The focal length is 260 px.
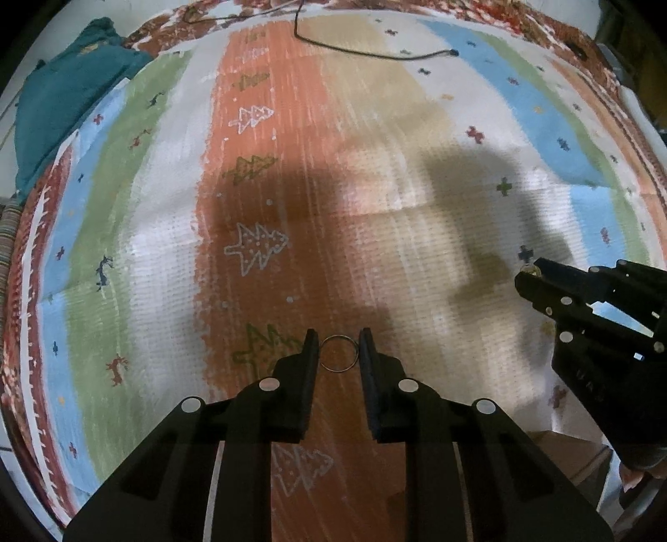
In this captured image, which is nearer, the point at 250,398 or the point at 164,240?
the point at 250,398

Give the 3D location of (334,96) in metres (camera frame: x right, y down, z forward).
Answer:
(-0.003, -0.160, 0.191)

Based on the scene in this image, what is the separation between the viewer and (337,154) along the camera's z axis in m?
0.172

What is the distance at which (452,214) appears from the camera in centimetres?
15.9

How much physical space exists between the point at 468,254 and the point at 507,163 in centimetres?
10.1

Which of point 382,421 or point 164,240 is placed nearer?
point 382,421

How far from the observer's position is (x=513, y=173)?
0.540 feet

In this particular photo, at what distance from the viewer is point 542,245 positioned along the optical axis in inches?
5.95

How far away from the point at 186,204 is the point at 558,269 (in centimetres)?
25.7

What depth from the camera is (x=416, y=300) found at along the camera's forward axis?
0.478ft

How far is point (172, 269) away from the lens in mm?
148

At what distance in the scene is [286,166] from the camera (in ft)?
0.553

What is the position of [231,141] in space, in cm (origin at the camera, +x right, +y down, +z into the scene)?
(-8.8, -11.0, 17.8)

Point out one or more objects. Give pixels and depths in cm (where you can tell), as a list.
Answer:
- black cable (377, 56)
- teal cloth (70, 91)
- patterned mat (166, 208): 15.9 cm
- thin metal ring (339, 371)

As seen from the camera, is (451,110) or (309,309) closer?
(309,309)

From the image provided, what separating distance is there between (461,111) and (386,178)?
0.123 meters

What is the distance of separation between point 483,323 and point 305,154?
0.168m

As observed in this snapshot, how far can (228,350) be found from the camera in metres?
0.135
